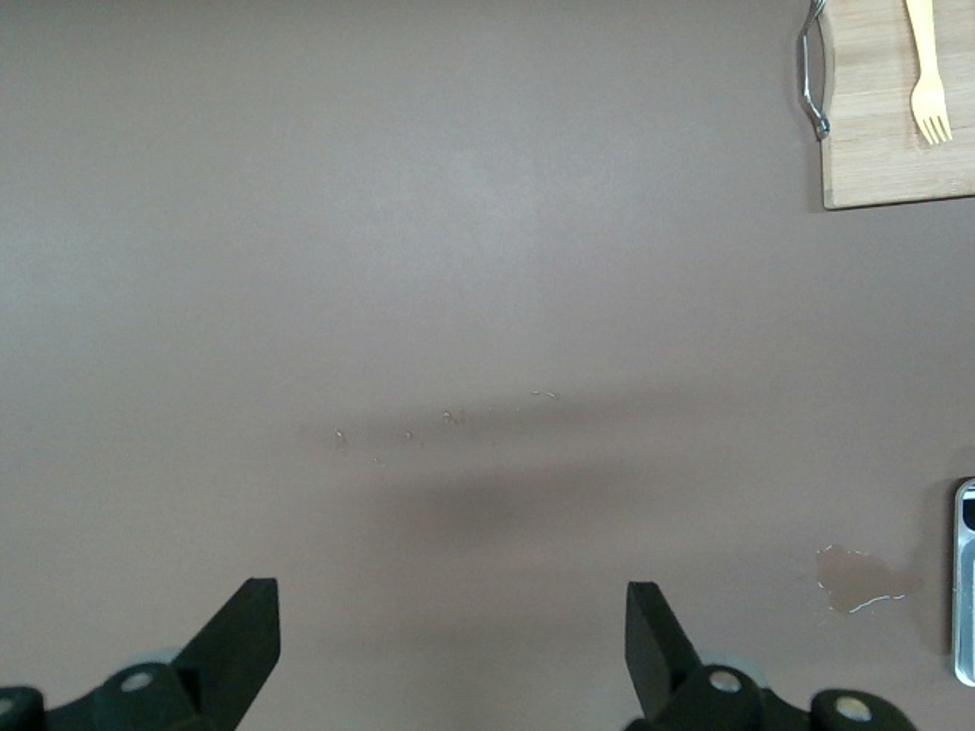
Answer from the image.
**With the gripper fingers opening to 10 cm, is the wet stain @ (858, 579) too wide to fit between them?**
No

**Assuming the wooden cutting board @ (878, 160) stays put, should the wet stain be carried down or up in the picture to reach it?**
Up

